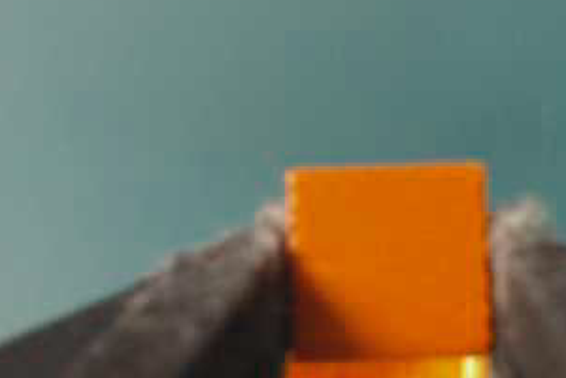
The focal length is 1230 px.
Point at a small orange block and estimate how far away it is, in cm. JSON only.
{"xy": [387, 239], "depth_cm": 15.5}
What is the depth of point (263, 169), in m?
0.328
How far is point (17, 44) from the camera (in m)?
0.335
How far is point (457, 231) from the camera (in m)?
0.154
